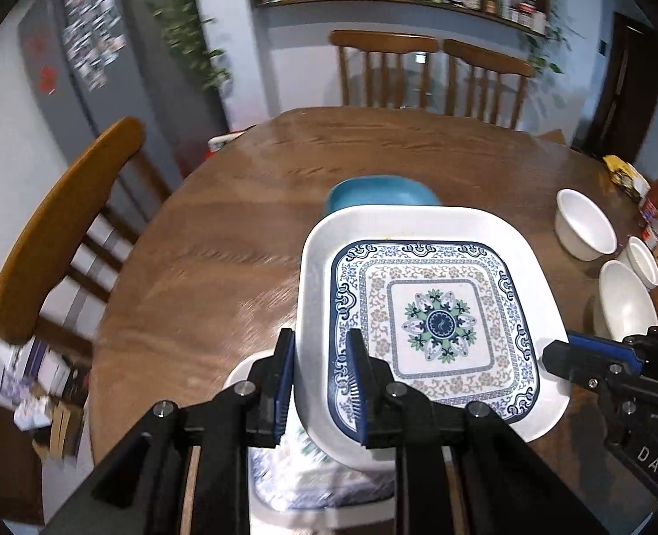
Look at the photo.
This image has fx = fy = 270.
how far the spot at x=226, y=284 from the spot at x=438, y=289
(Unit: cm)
21.3 cm.
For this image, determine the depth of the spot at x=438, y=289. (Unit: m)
0.146 m.
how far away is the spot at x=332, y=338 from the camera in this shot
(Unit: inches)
5.4 in.
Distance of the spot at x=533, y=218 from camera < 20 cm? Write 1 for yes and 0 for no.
0
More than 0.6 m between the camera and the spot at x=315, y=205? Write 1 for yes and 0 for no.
0
